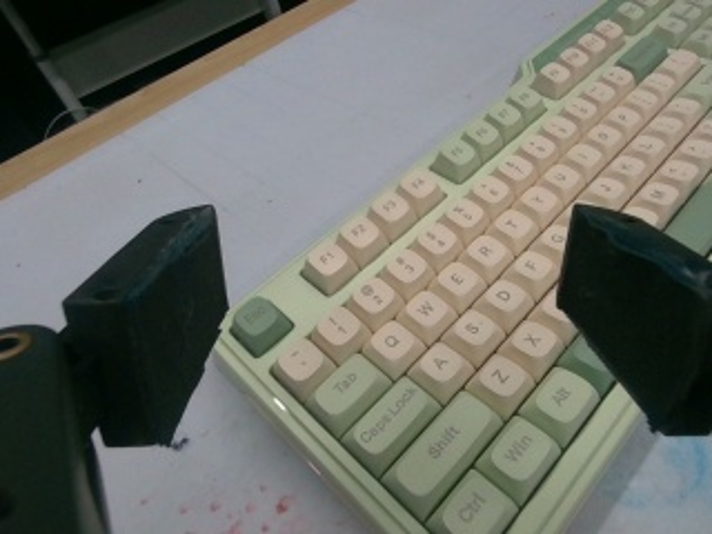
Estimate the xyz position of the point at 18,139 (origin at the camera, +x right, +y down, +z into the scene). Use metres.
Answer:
(-1.029, -0.391, 1.489)

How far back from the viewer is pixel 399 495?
5.84 inches

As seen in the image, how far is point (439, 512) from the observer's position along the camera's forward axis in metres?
0.14

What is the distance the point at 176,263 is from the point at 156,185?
26.6cm

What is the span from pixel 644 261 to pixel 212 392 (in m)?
0.18

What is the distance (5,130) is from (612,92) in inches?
67.96

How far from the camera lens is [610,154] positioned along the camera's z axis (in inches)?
8.97

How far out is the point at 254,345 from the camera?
18.6cm

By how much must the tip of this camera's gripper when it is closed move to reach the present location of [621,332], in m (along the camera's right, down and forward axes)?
(0.043, 0.017, -0.018)

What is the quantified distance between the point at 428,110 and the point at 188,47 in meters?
1.63

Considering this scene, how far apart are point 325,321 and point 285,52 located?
0.32 metres

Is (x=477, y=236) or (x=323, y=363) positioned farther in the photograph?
(x=477, y=236)

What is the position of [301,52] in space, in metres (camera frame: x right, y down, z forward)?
(-0.047, -0.187, 0.421)

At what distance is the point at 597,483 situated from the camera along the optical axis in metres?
0.16

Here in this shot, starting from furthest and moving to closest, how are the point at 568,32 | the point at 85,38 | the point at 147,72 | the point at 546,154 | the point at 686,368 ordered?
the point at 147,72, the point at 85,38, the point at 568,32, the point at 546,154, the point at 686,368

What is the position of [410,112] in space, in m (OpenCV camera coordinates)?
(0.038, -0.106, 0.331)

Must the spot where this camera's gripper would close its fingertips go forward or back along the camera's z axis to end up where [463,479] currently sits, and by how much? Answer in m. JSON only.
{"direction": "forward", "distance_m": 0.041}

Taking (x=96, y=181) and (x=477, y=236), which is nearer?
(x=477, y=236)

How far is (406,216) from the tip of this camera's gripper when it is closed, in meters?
0.11

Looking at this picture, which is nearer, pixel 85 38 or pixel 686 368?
pixel 686 368

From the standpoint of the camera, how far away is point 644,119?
0.789 feet

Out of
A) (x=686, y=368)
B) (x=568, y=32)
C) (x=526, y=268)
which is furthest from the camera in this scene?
(x=568, y=32)

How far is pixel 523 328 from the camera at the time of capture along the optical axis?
174mm

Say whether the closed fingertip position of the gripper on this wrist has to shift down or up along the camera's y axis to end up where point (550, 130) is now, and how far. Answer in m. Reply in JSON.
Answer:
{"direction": "up", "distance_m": 0.063}

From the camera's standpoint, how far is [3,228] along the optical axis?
12.78 inches

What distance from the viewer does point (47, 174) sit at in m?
0.38

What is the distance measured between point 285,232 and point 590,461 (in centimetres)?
18.7
